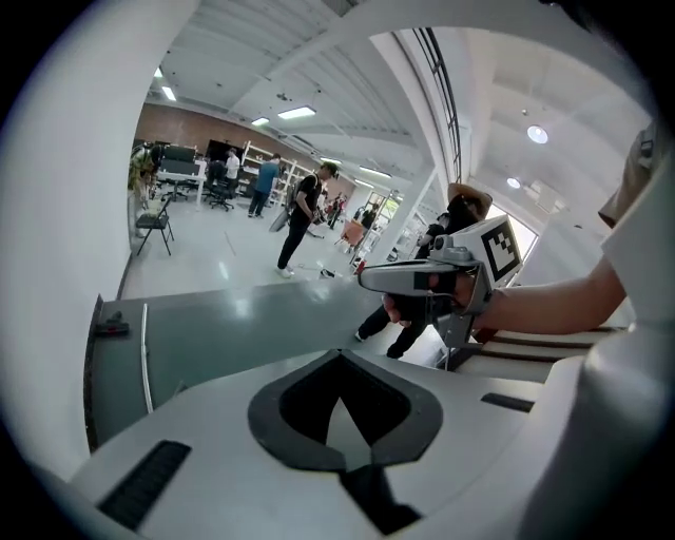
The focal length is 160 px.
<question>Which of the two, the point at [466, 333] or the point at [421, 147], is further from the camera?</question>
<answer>the point at [421, 147]</answer>
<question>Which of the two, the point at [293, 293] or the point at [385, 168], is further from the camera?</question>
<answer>the point at [385, 168]</answer>
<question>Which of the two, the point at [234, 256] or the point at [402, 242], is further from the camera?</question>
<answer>the point at [402, 242]</answer>
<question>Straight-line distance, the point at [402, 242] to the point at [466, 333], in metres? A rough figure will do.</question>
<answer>4.2 metres</answer>
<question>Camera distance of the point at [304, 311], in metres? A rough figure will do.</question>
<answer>1.5 metres</answer>
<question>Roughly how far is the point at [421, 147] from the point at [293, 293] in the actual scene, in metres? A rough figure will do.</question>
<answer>2.8 metres</answer>
